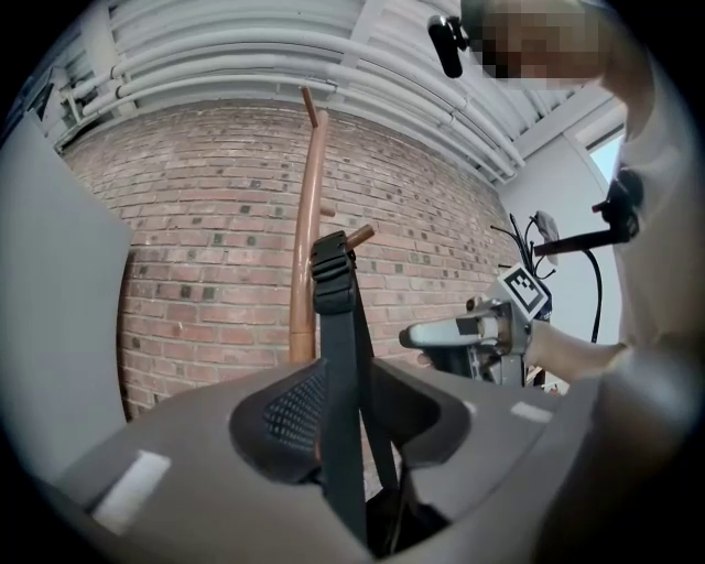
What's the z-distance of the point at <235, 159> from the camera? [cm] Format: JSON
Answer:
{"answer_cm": 49.7}
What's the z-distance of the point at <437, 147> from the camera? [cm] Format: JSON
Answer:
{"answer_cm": 108.4}
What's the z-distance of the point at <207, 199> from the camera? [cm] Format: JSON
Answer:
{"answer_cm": 43.6}
